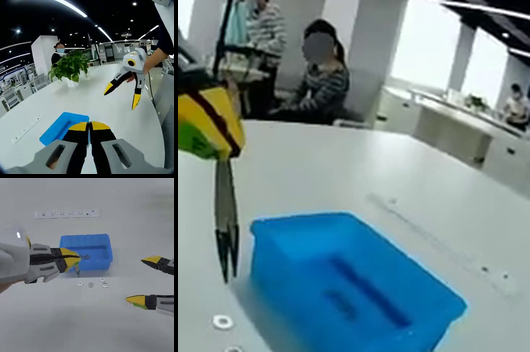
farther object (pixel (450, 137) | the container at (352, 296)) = pixel (450, 137)
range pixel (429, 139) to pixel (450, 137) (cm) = 23
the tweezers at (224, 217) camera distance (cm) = 22
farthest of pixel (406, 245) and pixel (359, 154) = pixel (359, 154)
